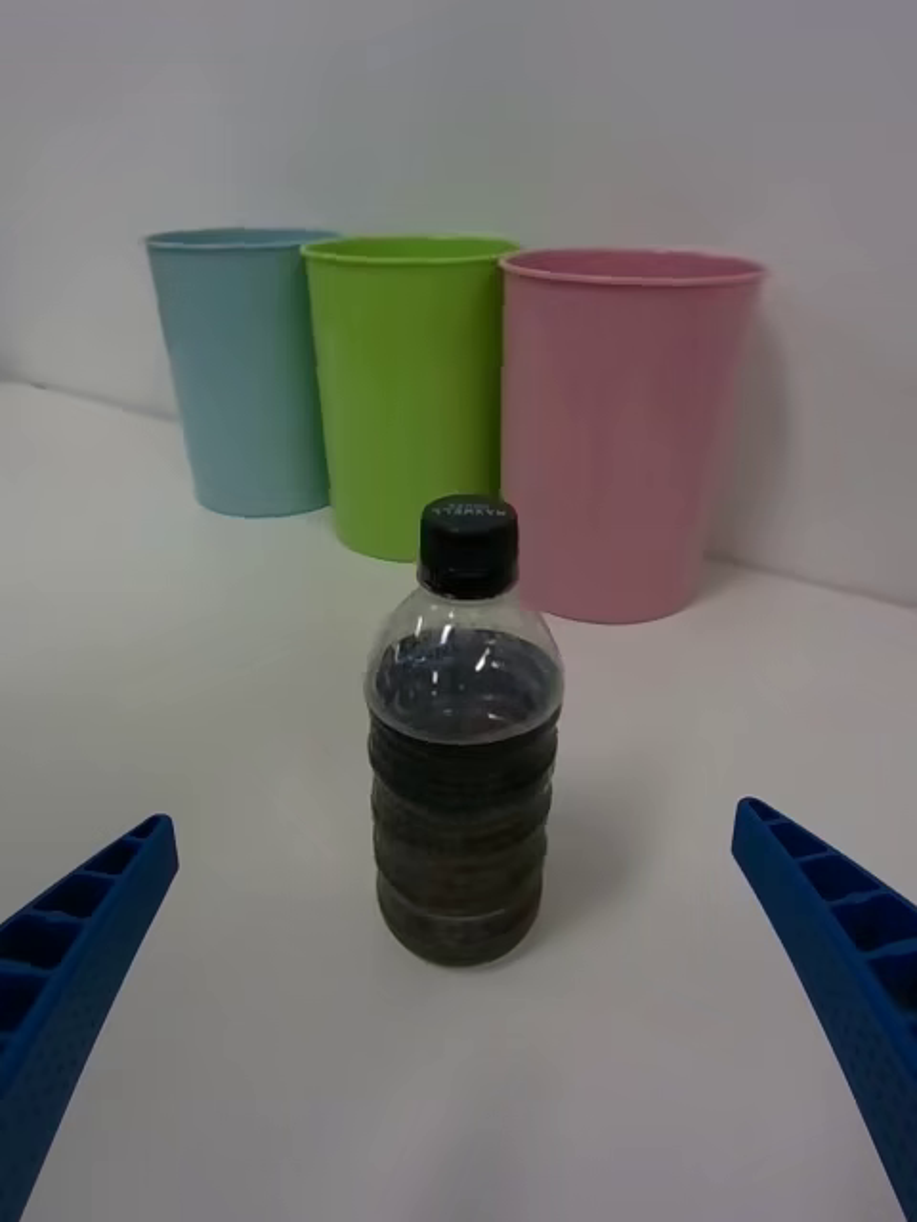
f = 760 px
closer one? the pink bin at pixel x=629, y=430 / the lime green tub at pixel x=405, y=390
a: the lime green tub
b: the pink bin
b
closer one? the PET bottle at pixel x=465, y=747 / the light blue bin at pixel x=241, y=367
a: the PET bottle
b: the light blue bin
a
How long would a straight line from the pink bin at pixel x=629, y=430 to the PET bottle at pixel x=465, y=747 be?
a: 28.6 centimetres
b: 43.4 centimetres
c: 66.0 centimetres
a
